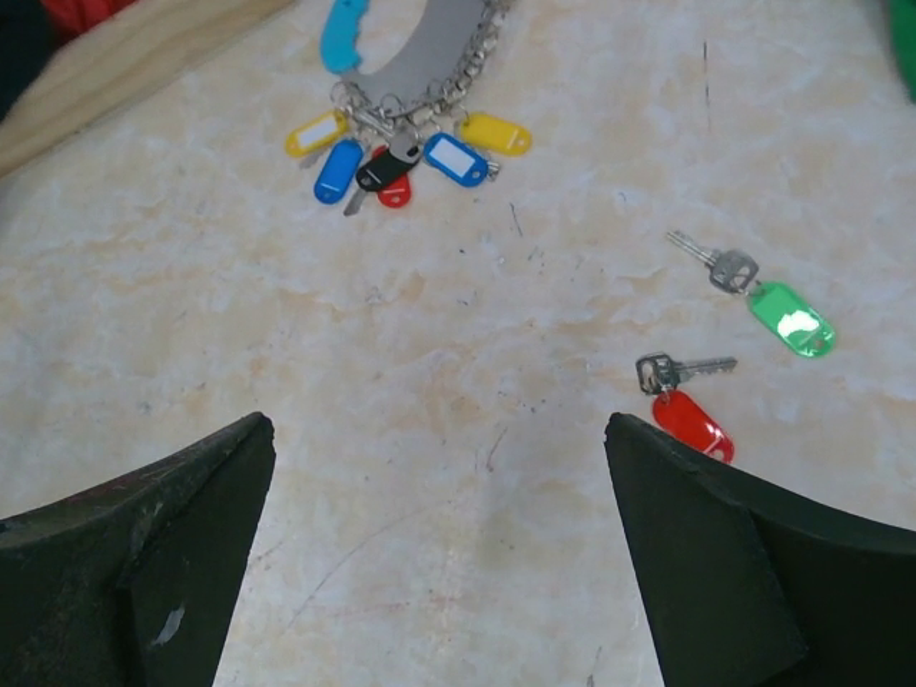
Operator: is the green key at column 775, row 304 less than 0.45 in across
Answer in JSON.
Robot: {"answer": false}
Operator: in this photo, which way does the green key at column 775, row 304 have to slide to end up at the yellow tag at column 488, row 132: right or left? Answer in JSON.
Robot: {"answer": "left"}
Operator: Which direction, right or left, gets the red key at column 679, row 415 over to the yellow tag? Answer in JSON.
Robot: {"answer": "left"}
Operator: If you start at the green key at column 775, row 304 and move toward the red key at column 679, row 415 in the picture, do you go down or up? Answer in JSON.
Robot: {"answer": "down"}
Operator: Say whether the red key at column 679, row 415 appears up or down from the yellow tag in the image. Answer in JSON.
Robot: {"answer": "down"}
